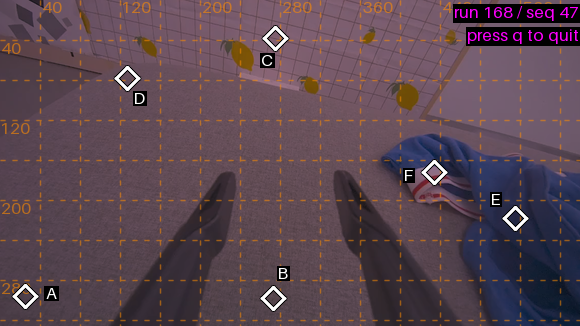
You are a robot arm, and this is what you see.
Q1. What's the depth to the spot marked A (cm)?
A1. 12.6 cm

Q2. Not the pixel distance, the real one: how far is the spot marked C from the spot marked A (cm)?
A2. 82.8 cm

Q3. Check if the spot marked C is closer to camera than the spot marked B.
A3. nope

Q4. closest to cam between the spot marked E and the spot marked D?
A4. the spot marked E

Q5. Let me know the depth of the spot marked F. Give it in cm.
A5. 24.0 cm

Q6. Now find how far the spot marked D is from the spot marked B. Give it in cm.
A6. 33.6 cm

